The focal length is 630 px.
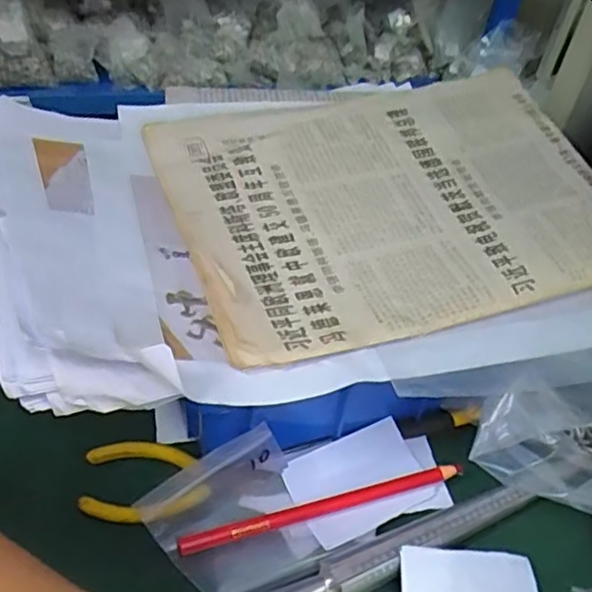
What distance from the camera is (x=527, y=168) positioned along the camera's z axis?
41.2 cm

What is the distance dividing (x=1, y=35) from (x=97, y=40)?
412 mm

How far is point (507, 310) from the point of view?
345 mm

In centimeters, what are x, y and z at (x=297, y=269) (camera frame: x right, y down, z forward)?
(0.1, -1.5, 34.9)

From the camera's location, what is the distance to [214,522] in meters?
0.331

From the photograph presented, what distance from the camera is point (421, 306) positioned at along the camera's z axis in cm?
34.0

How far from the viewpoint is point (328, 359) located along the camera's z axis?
1.026 ft

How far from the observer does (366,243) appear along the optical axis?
1.192 ft

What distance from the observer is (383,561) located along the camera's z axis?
1.037 ft

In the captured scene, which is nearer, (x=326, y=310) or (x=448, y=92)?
(x=326, y=310)

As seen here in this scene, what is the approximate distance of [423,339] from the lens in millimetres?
327

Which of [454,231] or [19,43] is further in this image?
[19,43]

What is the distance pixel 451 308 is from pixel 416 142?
0.135 metres

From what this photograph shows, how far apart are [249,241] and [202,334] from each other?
2.70 inches

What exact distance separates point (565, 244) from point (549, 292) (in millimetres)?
36

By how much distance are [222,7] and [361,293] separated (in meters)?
1.526

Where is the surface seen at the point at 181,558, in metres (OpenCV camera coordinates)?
(-0.059, 0.135, 0.319)

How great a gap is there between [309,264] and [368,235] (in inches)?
1.65

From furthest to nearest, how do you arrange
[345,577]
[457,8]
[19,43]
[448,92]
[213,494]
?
[19,43]
[457,8]
[448,92]
[213,494]
[345,577]

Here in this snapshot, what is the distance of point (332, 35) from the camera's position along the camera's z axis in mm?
1736

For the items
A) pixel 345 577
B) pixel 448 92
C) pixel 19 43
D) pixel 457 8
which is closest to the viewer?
pixel 345 577

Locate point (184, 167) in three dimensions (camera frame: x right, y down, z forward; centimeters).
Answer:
(-6.7, -7.8, 38.7)

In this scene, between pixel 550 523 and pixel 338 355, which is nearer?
pixel 338 355
